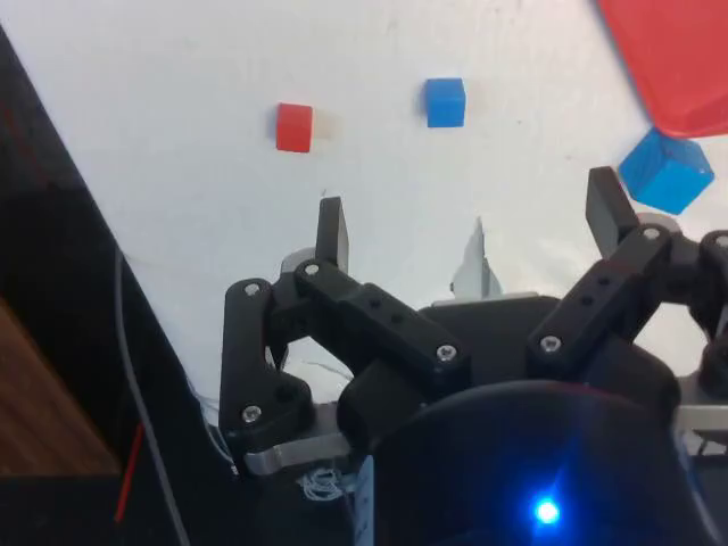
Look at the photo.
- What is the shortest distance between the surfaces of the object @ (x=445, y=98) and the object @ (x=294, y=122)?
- ~9.6 cm
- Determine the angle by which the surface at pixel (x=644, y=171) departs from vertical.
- ~2 degrees
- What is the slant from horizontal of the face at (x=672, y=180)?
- ~3 degrees
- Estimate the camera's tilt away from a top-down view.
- ~48 degrees
